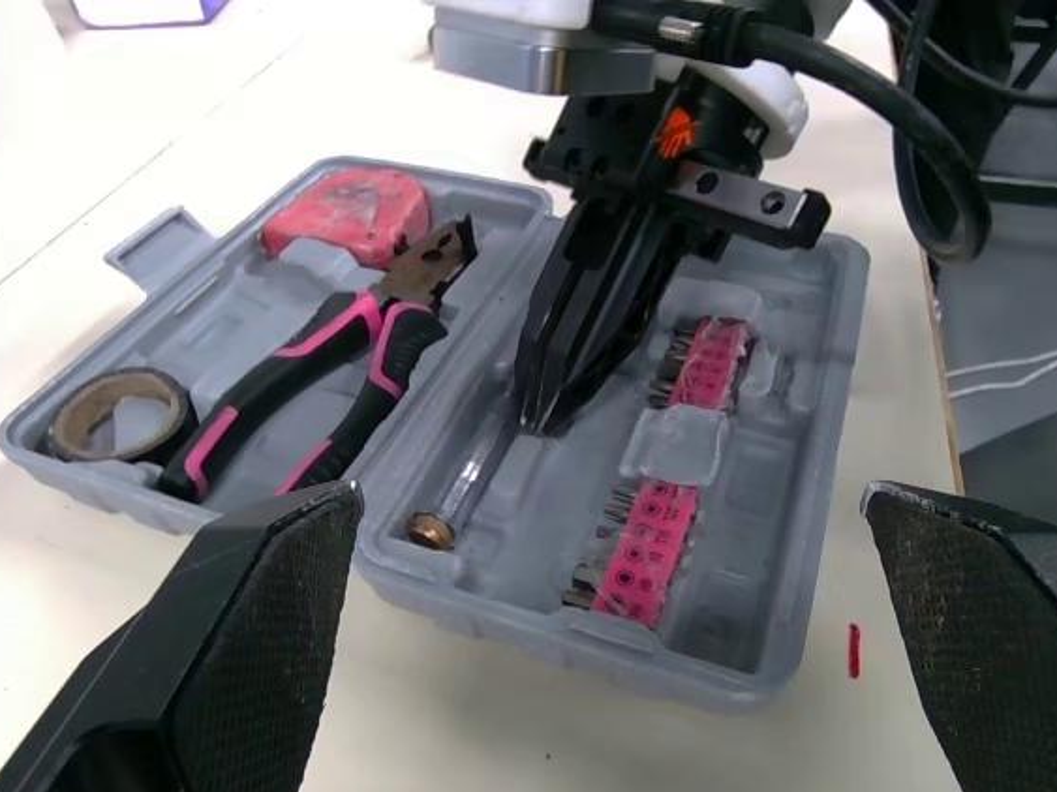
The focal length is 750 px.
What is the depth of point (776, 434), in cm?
23.0
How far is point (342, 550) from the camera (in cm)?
9.4
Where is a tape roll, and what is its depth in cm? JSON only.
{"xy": [91, 404], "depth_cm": 24.3}
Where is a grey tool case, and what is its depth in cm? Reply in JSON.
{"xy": [725, 642], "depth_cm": 18.6}
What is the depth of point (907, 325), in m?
0.283
